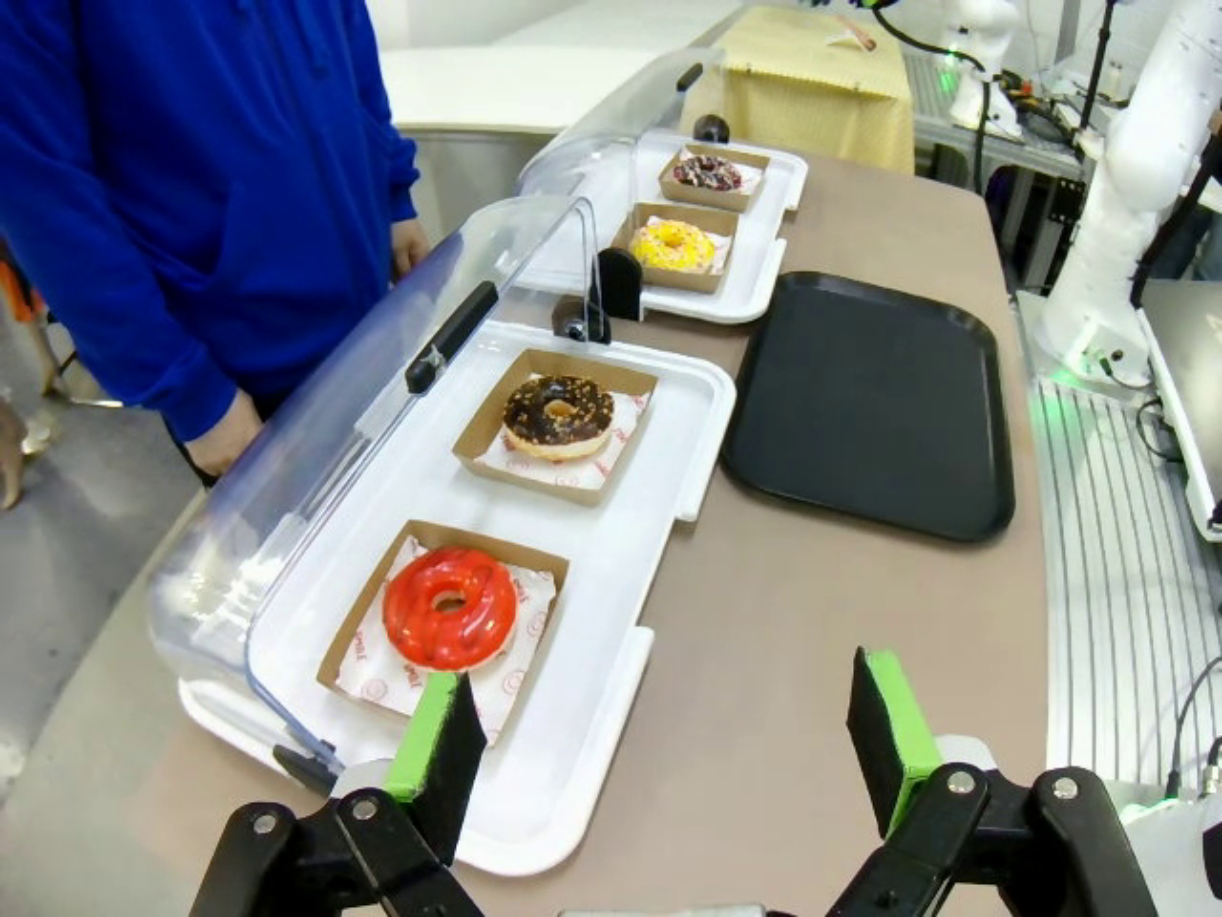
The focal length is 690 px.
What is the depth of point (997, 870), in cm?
8.6
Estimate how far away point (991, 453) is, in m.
0.582
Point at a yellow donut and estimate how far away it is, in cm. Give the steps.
Location: (673, 247)
Opposite edges: (633, 239), (712, 251)
Size in the image = sqrt((712 - 633)**2 + (251 - 239)**2) = 80 px
Real size ~ 9.1 cm
Depth = focal length * real size / size in the image = 690 * 9.1 / 80 = 78.5 cm
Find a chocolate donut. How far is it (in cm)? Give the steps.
Location: (558, 415)
Opposite edges: (505, 418), (611, 418)
Size in the image = 611 - 505 = 106 px
Real size ~ 9.0 cm
Depth = focal length * real size / size in the image = 690 * 9.0 / 106 = 58.6 cm
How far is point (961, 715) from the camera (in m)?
0.417
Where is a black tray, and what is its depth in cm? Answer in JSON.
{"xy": [867, 415], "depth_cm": 61.4}
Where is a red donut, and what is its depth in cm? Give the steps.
Location: (451, 602)
Opposite edges: (384, 609), (516, 609)
Size in the image = 516 - 384 = 132 px
Real size ~ 9.0 cm
Depth = focal length * real size / size in the image = 690 * 9.0 / 132 = 47.0 cm
